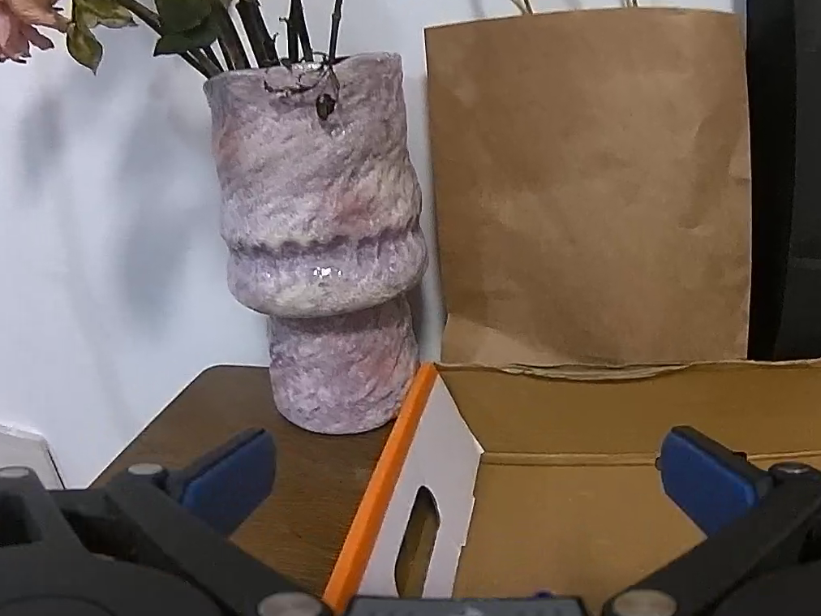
Operator: The vase: which way does the brown paper bag @ 592,138 have to move to get there, right or left?
Robot: Left.
Operator: Is the vase narrower than a width of 56 mm? Yes or no?
Robot: No.
